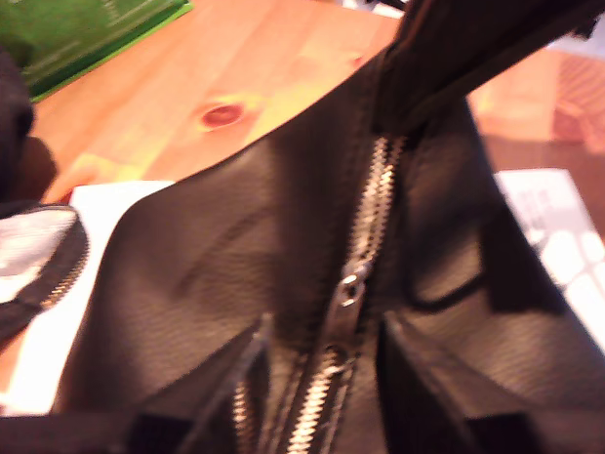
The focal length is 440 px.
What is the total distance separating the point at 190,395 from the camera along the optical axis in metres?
0.086

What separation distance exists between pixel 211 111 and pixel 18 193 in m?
0.133

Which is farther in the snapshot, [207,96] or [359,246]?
[207,96]

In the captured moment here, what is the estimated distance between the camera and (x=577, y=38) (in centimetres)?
151.1

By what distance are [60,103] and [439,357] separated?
0.329 m

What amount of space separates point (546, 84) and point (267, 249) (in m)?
0.283

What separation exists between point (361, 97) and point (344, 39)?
0.252 m

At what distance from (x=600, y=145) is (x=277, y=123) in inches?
8.38

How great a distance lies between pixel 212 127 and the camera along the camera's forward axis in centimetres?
30.8

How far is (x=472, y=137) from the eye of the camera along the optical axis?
0.136m

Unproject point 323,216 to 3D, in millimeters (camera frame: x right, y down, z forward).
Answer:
(6, -3, 131)

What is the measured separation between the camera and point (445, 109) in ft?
0.432

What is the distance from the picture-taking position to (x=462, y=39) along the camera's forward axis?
114 mm

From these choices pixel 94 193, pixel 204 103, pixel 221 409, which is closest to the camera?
pixel 221 409

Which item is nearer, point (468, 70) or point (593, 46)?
point (468, 70)

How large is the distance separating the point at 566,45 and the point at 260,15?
1.515 metres

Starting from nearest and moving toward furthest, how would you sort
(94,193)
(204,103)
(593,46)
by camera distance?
(94,193) → (204,103) → (593,46)

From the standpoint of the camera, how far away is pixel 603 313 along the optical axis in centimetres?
22.1

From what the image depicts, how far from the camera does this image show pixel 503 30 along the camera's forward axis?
11.2 cm

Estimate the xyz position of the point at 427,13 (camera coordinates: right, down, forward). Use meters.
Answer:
(0.031, -0.053, 0.111)

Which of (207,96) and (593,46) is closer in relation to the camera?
(207,96)

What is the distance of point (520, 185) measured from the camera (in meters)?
0.268

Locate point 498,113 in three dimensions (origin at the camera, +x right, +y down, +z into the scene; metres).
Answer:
(0.135, -0.078, 0.304)
